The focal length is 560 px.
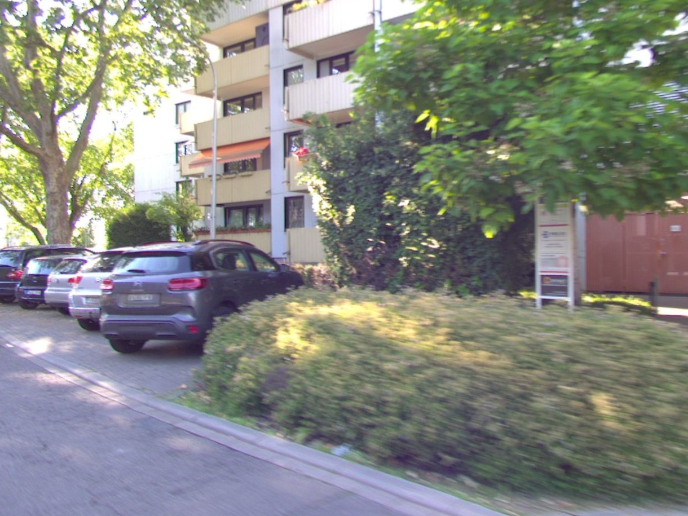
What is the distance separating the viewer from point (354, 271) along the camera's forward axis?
45.2ft

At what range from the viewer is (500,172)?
807 cm

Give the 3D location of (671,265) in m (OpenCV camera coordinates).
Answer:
(8.42, 0.20, 13.87)

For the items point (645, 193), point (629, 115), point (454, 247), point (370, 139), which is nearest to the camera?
point (629, 115)

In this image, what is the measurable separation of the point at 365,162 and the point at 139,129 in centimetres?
4143

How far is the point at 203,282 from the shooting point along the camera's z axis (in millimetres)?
8111

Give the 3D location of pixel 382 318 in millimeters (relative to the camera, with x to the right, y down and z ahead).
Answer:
(378, 573, 5521)

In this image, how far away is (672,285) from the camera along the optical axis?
45.5 ft

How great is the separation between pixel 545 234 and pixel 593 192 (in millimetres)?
2595

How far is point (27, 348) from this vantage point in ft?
33.1

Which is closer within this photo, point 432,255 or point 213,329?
point 213,329

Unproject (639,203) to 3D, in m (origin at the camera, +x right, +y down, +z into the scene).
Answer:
(4.24, -0.76, 7.76)

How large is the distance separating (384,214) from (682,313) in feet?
22.3

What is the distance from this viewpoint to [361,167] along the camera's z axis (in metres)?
13.7

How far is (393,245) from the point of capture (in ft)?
44.3

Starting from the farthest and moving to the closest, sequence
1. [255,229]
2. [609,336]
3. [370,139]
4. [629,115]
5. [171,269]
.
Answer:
1. [255,229]
2. [370,139]
3. [171,269]
4. [629,115]
5. [609,336]

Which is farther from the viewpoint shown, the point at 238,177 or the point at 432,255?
the point at 238,177

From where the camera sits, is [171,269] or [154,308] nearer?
[154,308]

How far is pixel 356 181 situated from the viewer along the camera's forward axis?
13618 mm

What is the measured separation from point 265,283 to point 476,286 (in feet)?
13.7

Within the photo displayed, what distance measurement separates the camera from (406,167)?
12.1 metres

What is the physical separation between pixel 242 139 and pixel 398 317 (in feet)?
73.8

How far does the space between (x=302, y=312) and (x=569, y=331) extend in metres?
3.38
